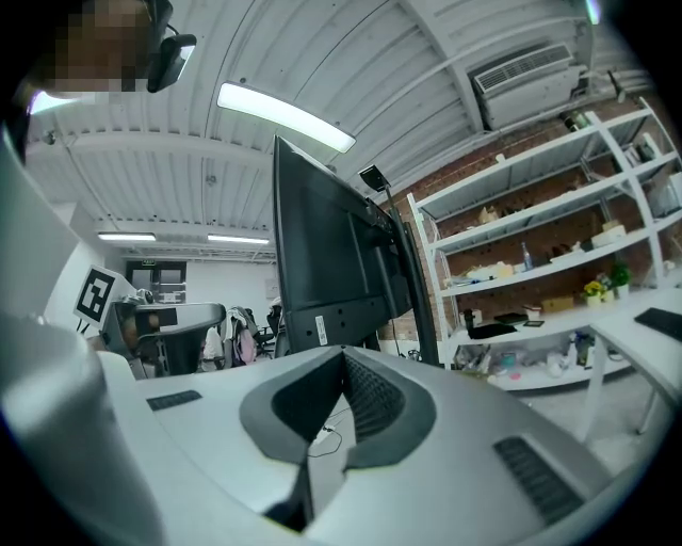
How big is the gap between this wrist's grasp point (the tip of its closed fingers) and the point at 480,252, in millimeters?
2057

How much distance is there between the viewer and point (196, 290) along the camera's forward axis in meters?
3.43

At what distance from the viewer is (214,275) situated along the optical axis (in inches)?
149.58

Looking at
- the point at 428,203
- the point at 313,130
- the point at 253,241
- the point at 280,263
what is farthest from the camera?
the point at 253,241

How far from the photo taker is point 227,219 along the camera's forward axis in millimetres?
2649

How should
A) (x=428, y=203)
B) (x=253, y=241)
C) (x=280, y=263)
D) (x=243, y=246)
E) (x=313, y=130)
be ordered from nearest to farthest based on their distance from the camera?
1. (x=280, y=263)
2. (x=313, y=130)
3. (x=428, y=203)
4. (x=253, y=241)
5. (x=243, y=246)

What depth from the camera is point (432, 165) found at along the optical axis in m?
1.74

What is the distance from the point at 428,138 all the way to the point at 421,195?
2.614ft

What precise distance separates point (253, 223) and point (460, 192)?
11.399ft

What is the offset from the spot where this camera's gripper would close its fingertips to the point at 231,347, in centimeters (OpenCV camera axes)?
(-125.0, 82.9, 140.9)

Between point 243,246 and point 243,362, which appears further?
point 243,246

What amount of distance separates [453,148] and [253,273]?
17.445 feet

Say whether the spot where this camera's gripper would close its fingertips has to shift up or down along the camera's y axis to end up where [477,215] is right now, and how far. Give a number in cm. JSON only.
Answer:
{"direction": "up", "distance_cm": 66.0}

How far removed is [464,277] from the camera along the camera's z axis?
4.242 feet

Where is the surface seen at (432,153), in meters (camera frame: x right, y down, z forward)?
(1.303, -1.695, 1.859)

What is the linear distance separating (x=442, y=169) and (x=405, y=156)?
560 millimetres

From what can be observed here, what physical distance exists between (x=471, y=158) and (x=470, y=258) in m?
1.26

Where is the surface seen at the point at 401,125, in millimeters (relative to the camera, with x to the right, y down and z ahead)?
(687, -1688, 1445)

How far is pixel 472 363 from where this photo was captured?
1029 millimetres

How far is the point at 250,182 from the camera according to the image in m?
1.98

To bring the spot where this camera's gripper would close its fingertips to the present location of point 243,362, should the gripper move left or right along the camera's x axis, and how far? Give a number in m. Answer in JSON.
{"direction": "left", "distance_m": 1.169}

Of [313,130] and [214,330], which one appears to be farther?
[214,330]

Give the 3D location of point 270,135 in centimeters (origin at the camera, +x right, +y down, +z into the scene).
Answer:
(-79.0, -146.1, 137.3)

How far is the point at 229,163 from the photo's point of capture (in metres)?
1.56

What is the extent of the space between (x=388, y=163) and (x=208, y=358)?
338.5 cm

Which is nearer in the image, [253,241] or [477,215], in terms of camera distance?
[477,215]

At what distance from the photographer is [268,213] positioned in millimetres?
2829
